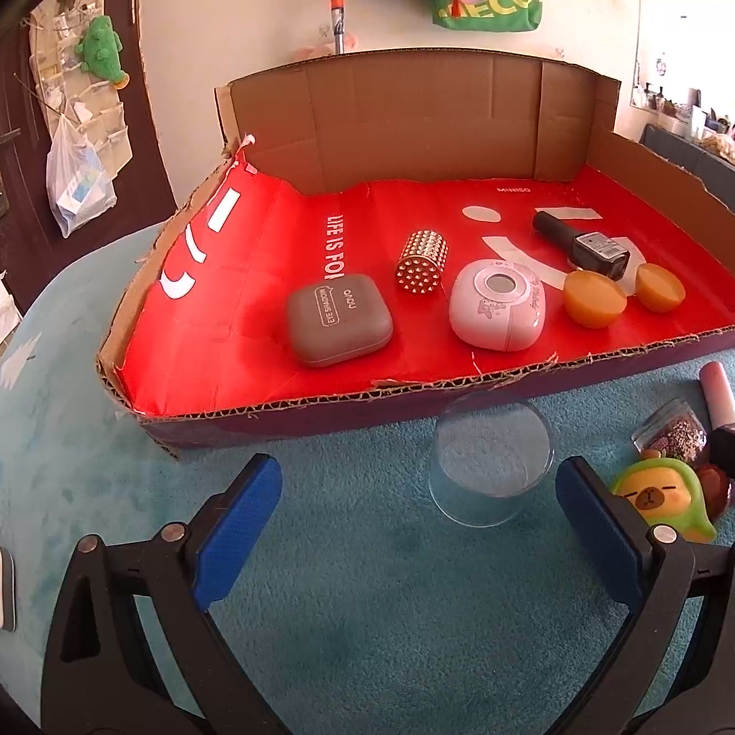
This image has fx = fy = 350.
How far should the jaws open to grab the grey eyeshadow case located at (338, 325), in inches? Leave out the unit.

1.9

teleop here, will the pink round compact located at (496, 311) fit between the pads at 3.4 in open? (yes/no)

yes

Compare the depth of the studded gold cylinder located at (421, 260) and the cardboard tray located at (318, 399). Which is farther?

studded gold cylinder

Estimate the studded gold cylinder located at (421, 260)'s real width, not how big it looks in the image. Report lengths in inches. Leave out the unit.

0.9

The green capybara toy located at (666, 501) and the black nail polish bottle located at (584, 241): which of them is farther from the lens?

black nail polish bottle

